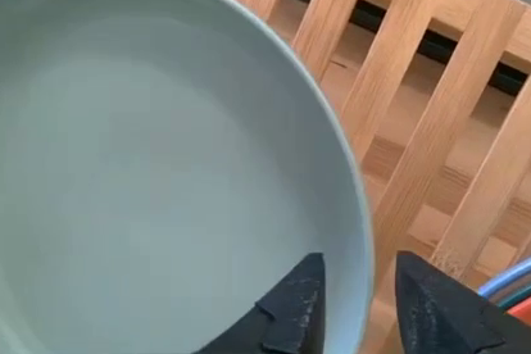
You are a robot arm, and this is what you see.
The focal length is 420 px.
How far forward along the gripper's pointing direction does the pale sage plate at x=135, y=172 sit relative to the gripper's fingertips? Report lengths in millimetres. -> 61 mm
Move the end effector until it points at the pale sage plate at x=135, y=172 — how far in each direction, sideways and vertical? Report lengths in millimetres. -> 84 mm to the left, 8 mm up
